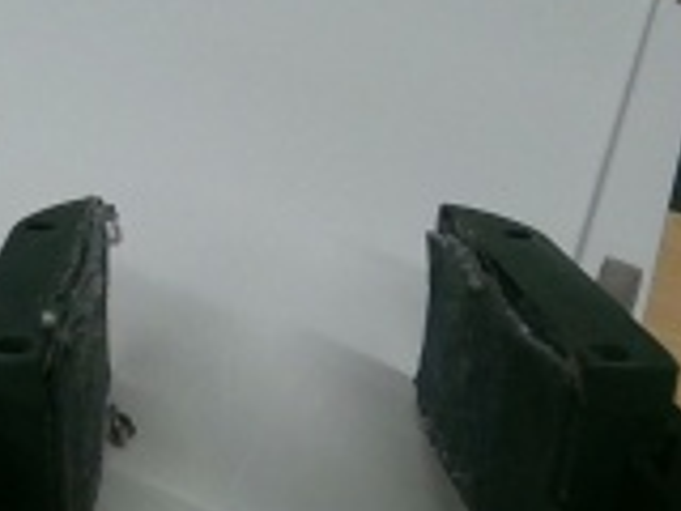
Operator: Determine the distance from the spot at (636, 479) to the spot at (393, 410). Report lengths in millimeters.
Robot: 30 mm
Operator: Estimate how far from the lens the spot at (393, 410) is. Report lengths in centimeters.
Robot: 10 cm
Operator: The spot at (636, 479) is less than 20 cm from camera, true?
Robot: yes
